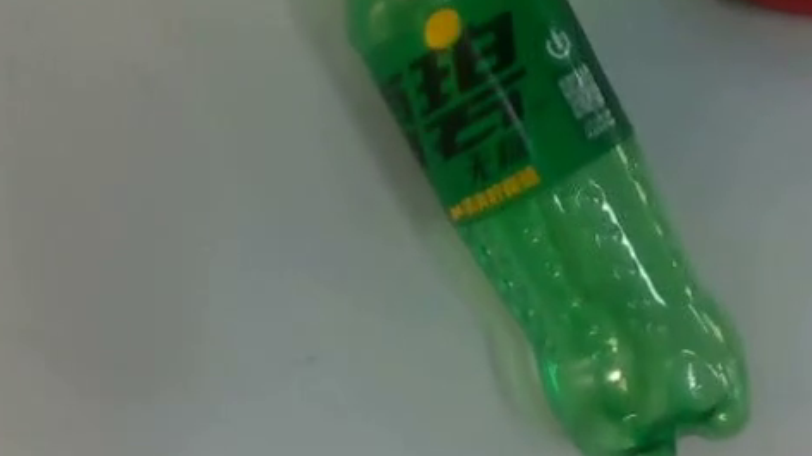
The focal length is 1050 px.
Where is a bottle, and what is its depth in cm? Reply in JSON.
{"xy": [465, 30], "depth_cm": 29.6}
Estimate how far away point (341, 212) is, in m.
0.338
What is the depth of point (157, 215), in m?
0.318
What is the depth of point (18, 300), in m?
0.303
